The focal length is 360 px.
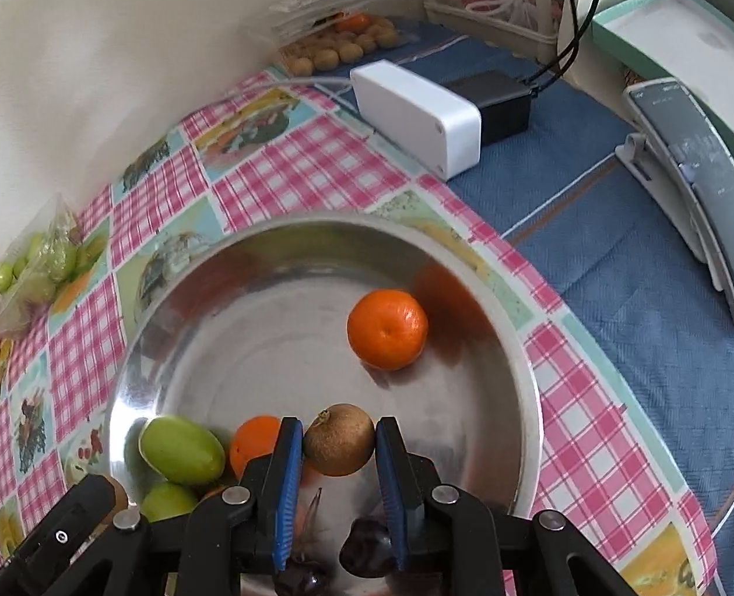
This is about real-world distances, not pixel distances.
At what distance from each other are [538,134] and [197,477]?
1.024ft

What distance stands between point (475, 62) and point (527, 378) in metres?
0.32

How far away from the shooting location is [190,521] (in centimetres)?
5.9

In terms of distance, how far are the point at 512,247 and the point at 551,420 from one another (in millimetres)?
95

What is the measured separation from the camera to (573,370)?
15.0cm

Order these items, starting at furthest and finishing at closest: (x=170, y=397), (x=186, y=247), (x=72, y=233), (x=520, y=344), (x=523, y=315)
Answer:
1. (x=72, y=233)
2. (x=186, y=247)
3. (x=170, y=397)
4. (x=523, y=315)
5. (x=520, y=344)

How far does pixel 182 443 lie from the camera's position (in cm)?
14.9

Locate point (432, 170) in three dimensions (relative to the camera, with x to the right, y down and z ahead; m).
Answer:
(0.045, -0.085, 0.226)

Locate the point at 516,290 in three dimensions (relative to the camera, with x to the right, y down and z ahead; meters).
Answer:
(0.079, -0.005, 0.177)

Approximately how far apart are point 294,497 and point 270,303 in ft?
0.45

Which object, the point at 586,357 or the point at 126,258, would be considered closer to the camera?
the point at 586,357

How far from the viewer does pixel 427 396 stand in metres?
0.16

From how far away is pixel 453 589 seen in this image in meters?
0.05

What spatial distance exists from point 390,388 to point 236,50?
1.446 ft

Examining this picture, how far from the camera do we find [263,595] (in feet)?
0.42

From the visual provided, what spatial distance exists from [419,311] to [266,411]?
0.321ft

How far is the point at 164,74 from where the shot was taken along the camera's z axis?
12.87 inches

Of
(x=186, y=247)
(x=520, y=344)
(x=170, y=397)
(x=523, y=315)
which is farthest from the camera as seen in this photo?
(x=186, y=247)

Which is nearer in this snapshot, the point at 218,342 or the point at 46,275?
the point at 218,342

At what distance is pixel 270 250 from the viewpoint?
0.20 m

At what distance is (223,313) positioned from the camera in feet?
0.68

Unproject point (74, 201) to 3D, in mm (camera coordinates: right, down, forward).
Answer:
(-391, -147, 355)
